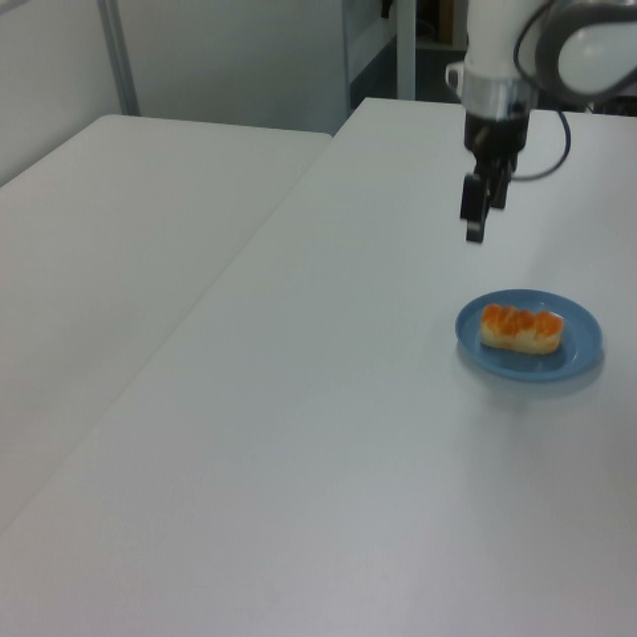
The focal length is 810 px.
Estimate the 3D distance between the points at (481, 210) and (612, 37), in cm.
25.8
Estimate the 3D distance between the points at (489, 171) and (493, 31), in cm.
16.8
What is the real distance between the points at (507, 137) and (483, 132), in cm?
2.8
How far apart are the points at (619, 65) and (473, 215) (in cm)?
25.3
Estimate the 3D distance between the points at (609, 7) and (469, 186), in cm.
25.9
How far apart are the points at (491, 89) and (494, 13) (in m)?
0.083
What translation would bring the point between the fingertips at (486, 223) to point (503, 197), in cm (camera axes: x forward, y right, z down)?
1.5, 2.6, -3.7
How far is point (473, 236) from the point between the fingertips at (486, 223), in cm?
5.6
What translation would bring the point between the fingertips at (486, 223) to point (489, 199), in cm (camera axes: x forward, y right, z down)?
-7.2, -1.2, -2.1
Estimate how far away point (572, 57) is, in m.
0.783
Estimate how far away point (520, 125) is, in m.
0.948
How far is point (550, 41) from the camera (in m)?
0.795
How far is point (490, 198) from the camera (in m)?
0.991
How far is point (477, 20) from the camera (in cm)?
87.8
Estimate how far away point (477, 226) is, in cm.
100.5
